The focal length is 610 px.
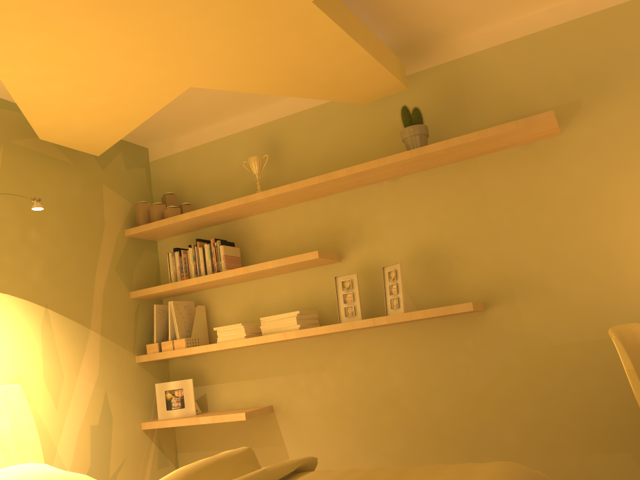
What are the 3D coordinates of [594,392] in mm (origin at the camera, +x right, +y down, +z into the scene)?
(1290, 718, 2877)

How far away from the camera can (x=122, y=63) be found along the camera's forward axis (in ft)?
8.50

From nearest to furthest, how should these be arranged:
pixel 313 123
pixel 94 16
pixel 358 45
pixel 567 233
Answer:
pixel 94 16
pixel 358 45
pixel 567 233
pixel 313 123

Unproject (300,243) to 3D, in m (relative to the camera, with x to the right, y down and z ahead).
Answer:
(-0.12, 0.02, 3.65)

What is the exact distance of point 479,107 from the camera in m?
3.26

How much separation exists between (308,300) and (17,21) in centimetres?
207

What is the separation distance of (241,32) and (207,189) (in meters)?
1.65

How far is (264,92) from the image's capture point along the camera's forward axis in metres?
3.07

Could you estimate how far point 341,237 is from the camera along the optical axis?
3539 millimetres

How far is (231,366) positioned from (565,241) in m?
2.07

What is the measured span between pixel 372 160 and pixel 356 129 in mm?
459

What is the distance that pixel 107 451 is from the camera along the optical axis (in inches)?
133

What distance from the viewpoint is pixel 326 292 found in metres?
3.54

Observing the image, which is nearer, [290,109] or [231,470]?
[231,470]

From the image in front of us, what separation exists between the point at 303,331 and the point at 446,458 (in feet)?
3.22

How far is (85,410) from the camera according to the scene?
3.31 metres

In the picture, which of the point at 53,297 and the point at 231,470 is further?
the point at 53,297

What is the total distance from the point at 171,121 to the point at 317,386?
1878 mm

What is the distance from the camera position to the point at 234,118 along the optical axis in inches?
156

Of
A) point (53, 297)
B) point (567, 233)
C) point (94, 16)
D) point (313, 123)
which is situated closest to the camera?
point (94, 16)

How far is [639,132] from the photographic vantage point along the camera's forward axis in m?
2.91

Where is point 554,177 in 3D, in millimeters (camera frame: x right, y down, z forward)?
(1168, -312, 3057)

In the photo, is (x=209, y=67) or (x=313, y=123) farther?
(x=313, y=123)
